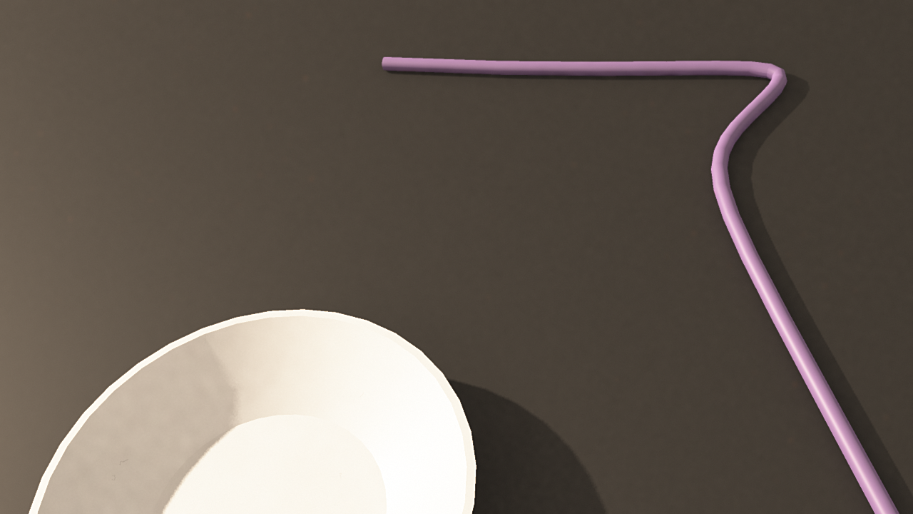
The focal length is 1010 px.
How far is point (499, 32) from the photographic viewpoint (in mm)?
514

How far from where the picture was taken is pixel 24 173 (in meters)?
0.495

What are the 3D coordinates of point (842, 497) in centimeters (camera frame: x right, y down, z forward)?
(12.3, 7.6, 32.2)

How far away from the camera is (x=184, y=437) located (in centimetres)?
36.7

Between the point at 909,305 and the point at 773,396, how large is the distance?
0.065m

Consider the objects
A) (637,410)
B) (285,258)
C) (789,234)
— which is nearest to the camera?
(637,410)

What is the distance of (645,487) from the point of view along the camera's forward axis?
1.097ft

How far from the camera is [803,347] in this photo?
0.354 metres

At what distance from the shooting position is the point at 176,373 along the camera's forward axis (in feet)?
1.220

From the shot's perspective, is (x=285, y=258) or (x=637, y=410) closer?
(x=637, y=410)

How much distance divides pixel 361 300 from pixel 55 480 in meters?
0.131

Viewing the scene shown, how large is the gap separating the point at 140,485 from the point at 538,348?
0.150m

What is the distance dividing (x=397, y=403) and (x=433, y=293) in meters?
0.063

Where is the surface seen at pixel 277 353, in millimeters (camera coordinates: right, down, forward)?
(-66, 35, 375)

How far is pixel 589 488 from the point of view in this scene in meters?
0.337

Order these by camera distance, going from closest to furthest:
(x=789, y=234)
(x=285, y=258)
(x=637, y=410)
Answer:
(x=637, y=410) → (x=789, y=234) → (x=285, y=258)

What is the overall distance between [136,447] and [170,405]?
1.9 cm

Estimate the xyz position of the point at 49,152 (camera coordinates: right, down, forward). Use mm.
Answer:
(-202, -52, 504)

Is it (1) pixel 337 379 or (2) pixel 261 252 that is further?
(2) pixel 261 252

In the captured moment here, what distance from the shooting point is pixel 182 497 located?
35.4cm

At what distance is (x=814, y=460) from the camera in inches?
13.06

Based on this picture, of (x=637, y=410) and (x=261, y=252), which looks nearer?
(x=637, y=410)

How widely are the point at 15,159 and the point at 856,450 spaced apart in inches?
15.99
